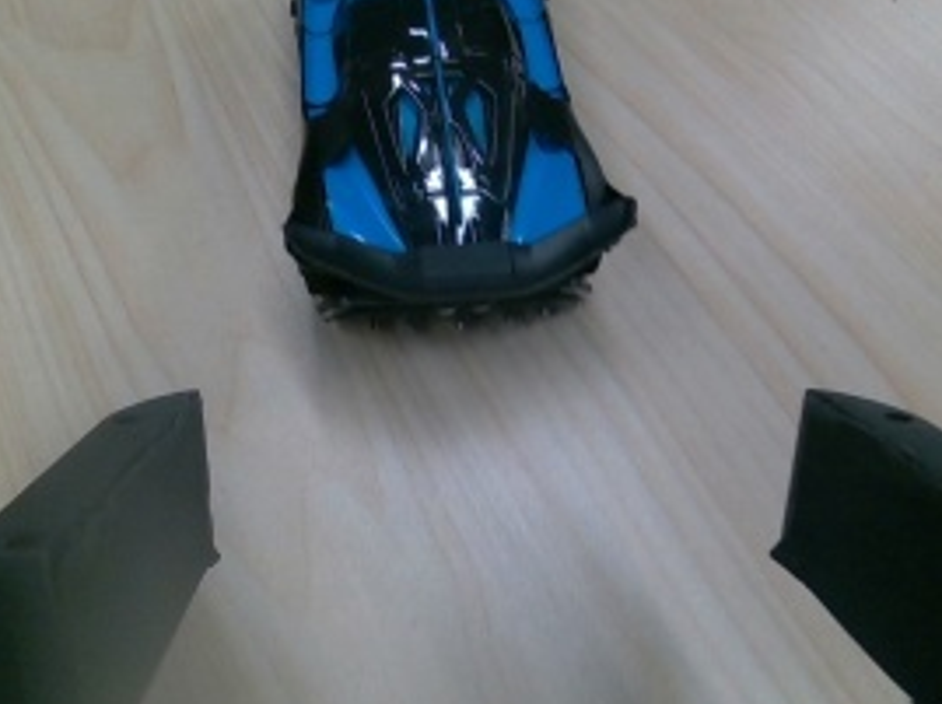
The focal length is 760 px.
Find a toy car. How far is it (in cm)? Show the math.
Location: (460, 218)
Endpoints: (306, 143), (586, 143)
Size in the image = 586 − 306 = 280 px
Actual size ≈ 6.0 cm
Distance = focal length × actual size / size in the image = 760 × 6.0 / 280 = 16.3 cm
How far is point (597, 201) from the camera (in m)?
0.152
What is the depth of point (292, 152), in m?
0.201
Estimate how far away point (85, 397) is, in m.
0.166
